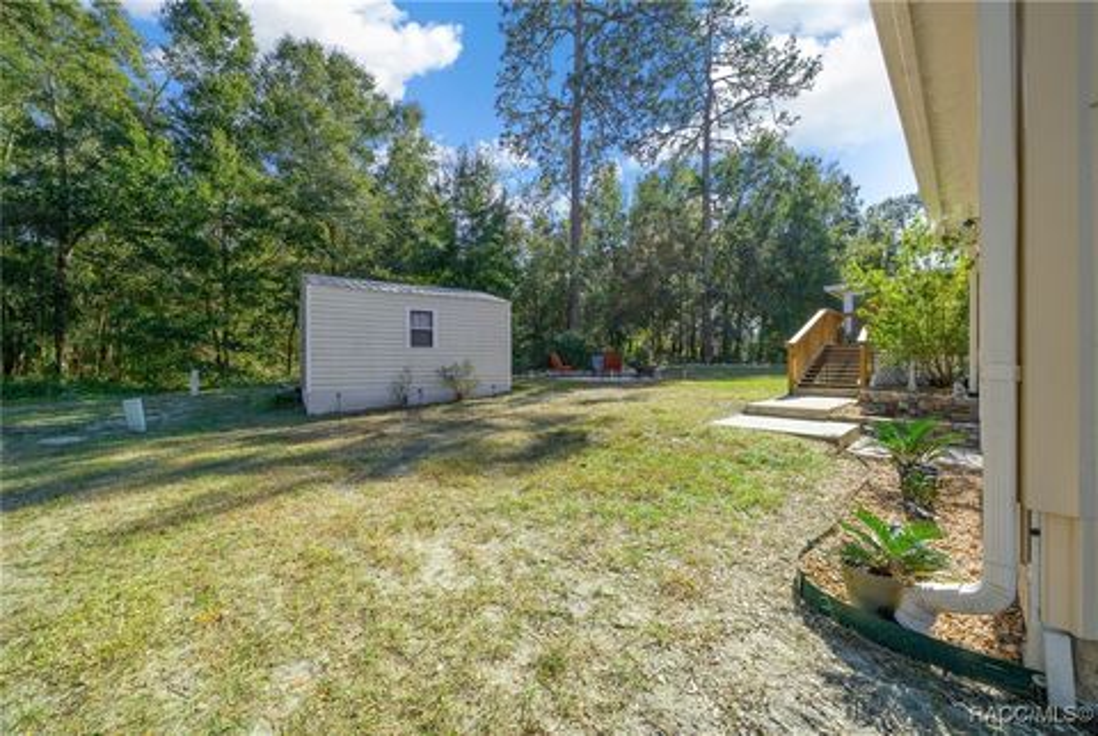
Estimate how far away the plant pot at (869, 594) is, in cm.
231.7
